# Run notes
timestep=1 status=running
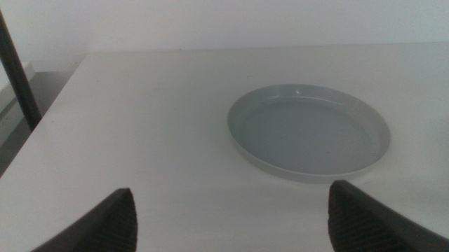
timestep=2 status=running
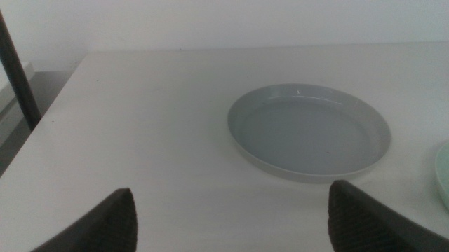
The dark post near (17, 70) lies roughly 37.2 centimetres from the fingertips.
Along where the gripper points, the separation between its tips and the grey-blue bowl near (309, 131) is 25.3 centimetres.
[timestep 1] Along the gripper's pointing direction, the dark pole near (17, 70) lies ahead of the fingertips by 27.9 centimetres.
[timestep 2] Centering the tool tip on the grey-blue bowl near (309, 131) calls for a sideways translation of 9.8 centimetres right.
